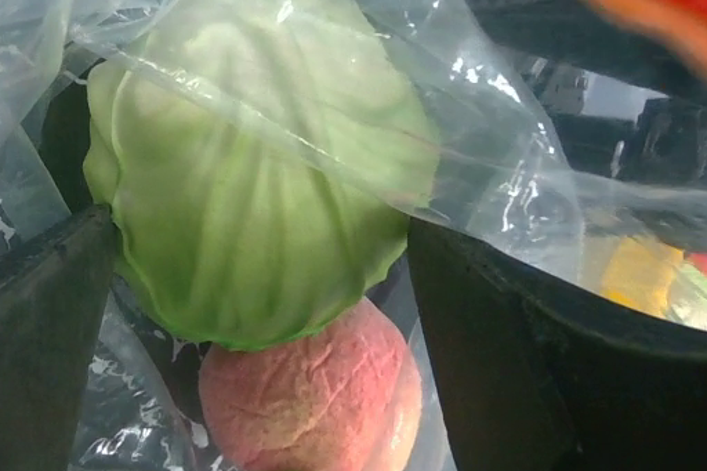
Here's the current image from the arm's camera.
The forward offset of the cabbage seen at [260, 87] from the gripper's fingertips along the gripper's axis is 13 mm.
